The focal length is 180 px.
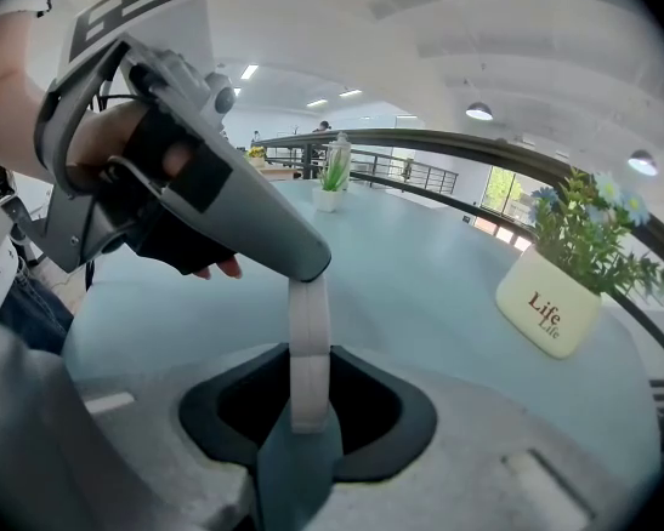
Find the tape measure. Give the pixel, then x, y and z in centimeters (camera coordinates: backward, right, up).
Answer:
(308, 338), at (-9.8, -1.2, -4.1)

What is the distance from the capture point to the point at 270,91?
145.67 inches

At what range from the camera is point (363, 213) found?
1.340 feet

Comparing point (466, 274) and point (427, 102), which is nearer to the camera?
point (466, 274)

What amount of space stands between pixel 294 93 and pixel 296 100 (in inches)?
7.41

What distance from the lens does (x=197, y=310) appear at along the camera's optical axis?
134 millimetres

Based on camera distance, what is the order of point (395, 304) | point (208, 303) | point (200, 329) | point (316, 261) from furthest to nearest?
point (395, 304) → point (208, 303) → point (200, 329) → point (316, 261)

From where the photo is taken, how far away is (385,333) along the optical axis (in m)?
0.146

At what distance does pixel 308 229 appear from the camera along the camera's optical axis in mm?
70

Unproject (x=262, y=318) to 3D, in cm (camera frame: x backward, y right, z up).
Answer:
(-14.2, -5.6, -4.4)

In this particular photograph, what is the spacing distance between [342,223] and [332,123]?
5.862 metres

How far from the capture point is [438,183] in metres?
5.069

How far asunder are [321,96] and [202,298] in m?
6.228

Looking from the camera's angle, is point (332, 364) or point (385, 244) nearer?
point (332, 364)

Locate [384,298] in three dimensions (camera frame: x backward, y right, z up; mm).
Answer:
(-182, 52, -33)

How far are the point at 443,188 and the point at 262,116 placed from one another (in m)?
5.937

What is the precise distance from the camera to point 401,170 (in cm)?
459.0

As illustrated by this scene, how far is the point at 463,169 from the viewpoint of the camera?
471.4 centimetres
